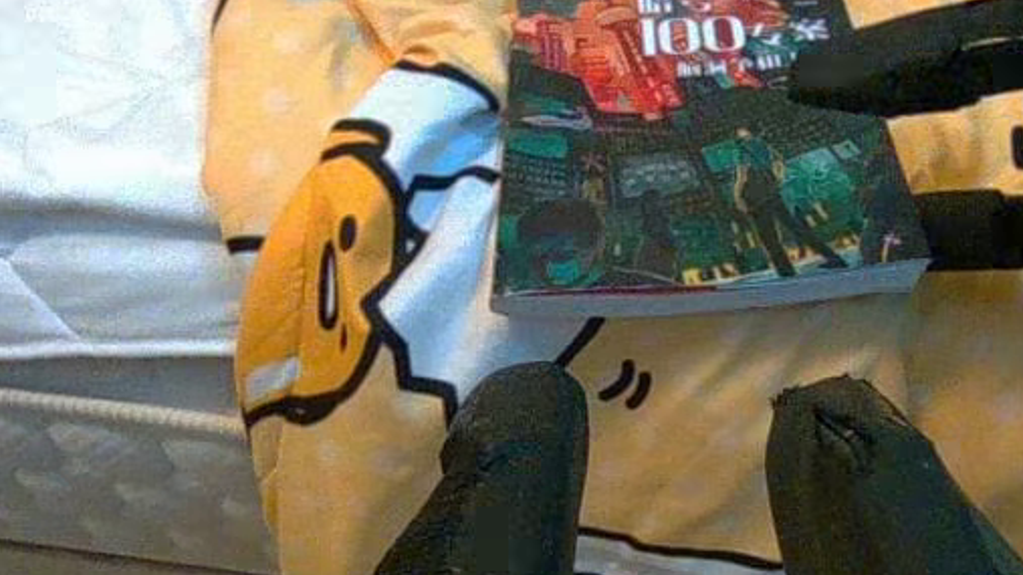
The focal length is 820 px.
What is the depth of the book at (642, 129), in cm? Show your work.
Actual size ≈ 13.7 cm
Endpoints: (502, 133), (882, 123)
Apparent size = √((882 − 502)² + (133 − 123)²) = 380 px
Distance from the camera = focal length × actual size / apparent size = 820 × 13.7 / 380 = 29.6 cm
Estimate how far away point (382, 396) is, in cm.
29.5
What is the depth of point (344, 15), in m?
0.345
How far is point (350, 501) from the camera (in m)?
0.319
